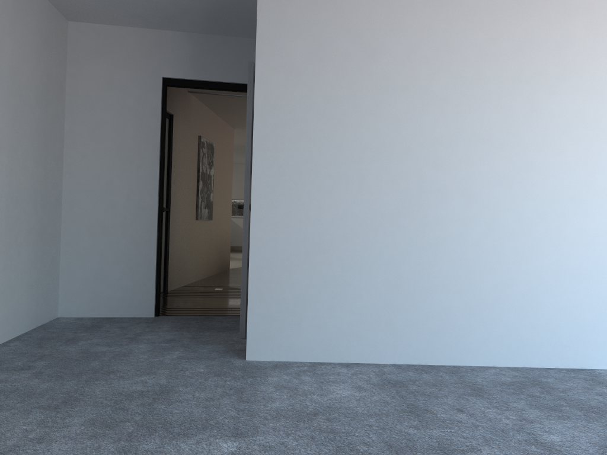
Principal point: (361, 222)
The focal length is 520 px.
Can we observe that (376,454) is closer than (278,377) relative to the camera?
Yes

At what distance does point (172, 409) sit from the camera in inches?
92.6

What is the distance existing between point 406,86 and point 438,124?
0.31 meters

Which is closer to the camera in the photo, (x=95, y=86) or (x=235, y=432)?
(x=235, y=432)

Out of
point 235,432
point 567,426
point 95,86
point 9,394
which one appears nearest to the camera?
point 235,432

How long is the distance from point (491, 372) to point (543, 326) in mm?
473

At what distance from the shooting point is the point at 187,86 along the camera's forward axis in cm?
460

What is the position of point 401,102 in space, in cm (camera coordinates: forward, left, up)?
(325, -25, 75)

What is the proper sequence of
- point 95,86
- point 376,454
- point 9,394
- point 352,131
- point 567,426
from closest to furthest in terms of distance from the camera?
1. point 376,454
2. point 567,426
3. point 9,394
4. point 352,131
5. point 95,86

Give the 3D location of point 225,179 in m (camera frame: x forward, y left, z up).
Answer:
(8.80, 2.28, 0.73)

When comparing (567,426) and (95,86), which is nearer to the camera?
(567,426)

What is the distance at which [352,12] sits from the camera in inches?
128

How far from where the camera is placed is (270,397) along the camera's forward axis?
2.55 m

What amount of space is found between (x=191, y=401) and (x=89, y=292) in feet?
8.18

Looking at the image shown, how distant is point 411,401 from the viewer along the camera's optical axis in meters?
2.55

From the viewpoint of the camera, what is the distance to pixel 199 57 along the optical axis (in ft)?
15.1

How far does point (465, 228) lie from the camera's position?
3.26 meters

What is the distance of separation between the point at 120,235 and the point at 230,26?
2017 millimetres

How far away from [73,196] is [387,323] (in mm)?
2971

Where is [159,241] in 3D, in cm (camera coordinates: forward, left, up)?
(456, 176, -17)

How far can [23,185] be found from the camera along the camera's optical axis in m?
3.68

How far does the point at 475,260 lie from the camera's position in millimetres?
3258

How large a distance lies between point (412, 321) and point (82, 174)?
10.2 ft
